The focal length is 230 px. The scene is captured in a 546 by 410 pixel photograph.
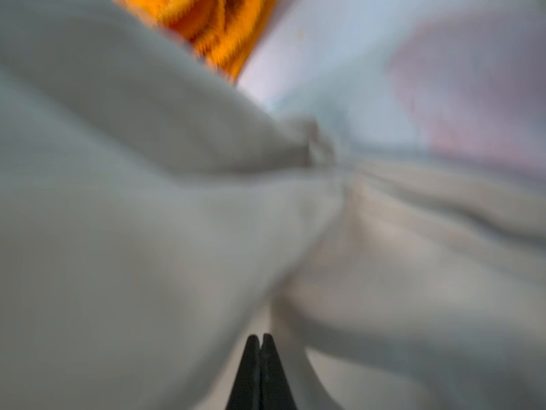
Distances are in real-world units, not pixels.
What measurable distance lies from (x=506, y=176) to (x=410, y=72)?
62 mm

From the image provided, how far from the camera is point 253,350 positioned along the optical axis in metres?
0.079

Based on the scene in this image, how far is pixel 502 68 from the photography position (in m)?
0.103

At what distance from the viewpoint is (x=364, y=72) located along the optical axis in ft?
0.433

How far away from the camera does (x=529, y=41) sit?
10.2cm

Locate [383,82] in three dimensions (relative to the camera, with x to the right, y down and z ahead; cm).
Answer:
(5.6, -5.8, 12.5)

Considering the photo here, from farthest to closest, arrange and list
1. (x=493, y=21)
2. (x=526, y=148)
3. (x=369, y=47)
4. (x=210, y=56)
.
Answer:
(x=210, y=56) > (x=369, y=47) > (x=493, y=21) > (x=526, y=148)

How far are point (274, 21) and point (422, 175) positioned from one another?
0.521 ft

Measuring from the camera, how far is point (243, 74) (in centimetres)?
18.1

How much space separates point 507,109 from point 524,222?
0.044m

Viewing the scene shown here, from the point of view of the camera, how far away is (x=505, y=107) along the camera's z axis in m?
0.098

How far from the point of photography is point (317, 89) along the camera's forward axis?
14.3cm

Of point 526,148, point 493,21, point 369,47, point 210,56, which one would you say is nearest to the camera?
point 526,148

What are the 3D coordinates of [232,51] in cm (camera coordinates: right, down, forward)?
(-3.2, -11.3, 18.3)

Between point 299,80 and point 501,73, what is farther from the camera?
point 299,80

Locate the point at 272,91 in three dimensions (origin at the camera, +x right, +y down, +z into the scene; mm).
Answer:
(-1, -72, 160)

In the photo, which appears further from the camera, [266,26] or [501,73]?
[266,26]

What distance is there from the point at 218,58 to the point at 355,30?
0.100m

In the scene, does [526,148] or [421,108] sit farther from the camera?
[421,108]

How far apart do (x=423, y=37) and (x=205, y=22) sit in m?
0.146

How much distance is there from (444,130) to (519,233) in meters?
0.045

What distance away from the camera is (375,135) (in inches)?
4.60

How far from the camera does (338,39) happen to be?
0.148 metres
